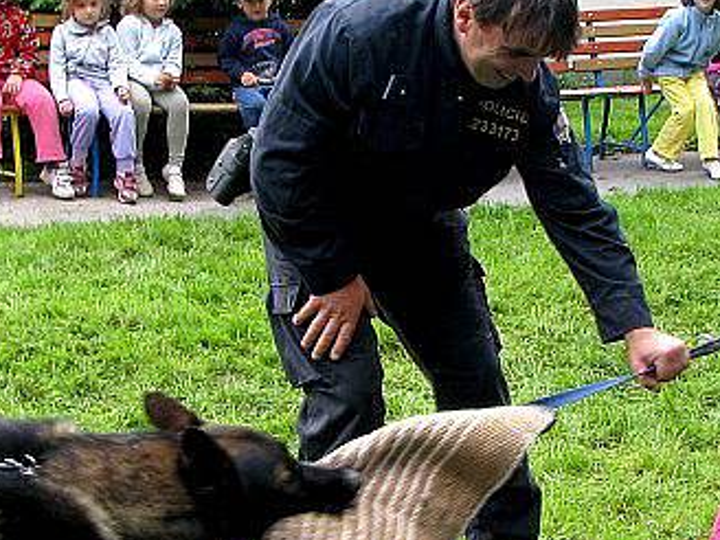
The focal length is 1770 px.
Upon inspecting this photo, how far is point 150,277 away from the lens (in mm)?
8771

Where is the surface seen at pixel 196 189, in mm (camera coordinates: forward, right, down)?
(11871, -1088, -528)

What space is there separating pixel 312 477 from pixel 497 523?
1.58 m

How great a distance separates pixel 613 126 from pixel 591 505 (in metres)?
9.63

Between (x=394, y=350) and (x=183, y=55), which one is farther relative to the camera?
(x=183, y=55)

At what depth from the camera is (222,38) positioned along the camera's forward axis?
11.9 metres

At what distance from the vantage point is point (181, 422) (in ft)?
13.1

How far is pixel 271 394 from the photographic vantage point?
24.2ft

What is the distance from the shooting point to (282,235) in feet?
15.4

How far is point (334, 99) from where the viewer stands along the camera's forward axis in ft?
15.0

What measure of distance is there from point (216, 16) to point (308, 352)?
26.3 ft

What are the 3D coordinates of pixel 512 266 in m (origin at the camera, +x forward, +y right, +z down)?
(9.26, 0.80, -0.02)

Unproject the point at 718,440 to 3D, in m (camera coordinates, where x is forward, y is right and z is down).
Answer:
(7.10, 1.45, 0.69)

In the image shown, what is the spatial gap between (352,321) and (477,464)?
1023 mm

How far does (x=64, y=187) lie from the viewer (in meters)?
11.1

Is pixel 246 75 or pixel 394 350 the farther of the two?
pixel 246 75

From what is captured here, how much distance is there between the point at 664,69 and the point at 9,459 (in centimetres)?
1011

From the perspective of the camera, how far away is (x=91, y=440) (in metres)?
3.96

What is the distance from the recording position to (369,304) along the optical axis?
5.02 metres

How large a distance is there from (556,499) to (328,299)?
1.94 meters
